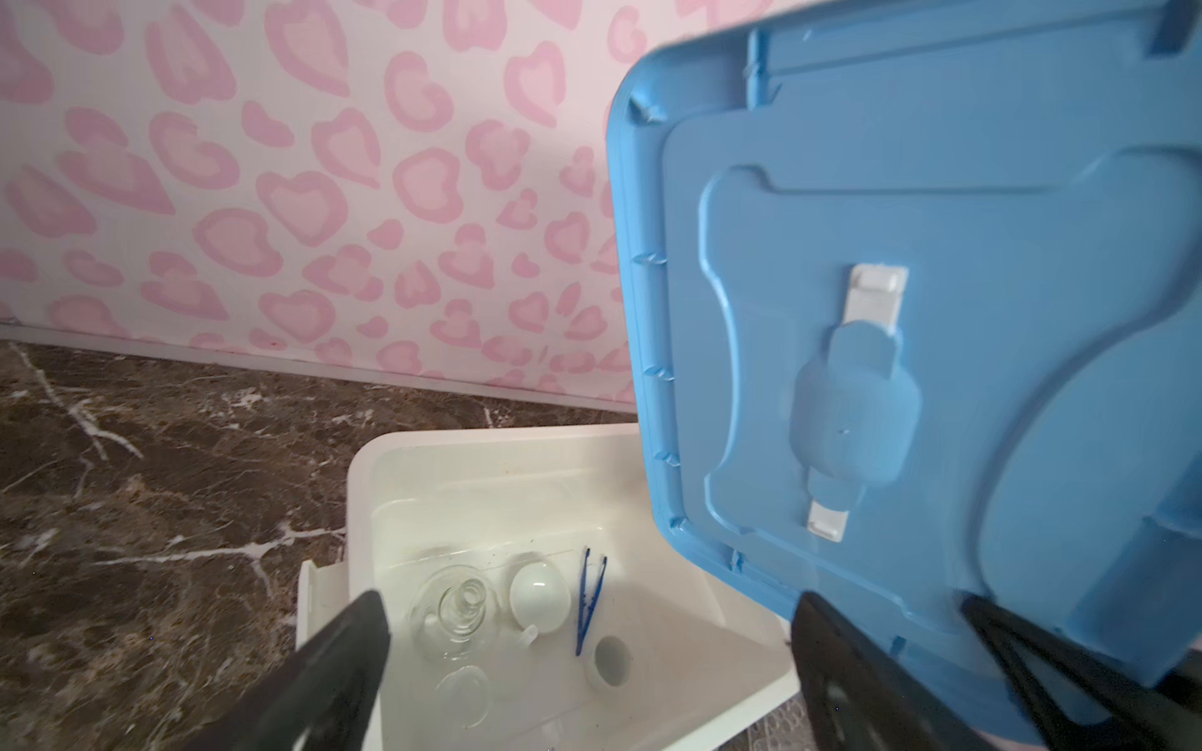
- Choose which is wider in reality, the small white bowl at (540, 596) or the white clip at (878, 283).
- The small white bowl.
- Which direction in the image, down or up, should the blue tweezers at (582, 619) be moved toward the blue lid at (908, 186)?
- Up.
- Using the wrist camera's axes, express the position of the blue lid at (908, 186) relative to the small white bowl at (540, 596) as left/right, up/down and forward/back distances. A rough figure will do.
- Right: 17 cm, then up: 28 cm, then back: 28 cm.
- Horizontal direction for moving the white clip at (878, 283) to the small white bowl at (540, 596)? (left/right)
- Left.
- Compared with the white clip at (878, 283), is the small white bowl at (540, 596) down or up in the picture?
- Down.
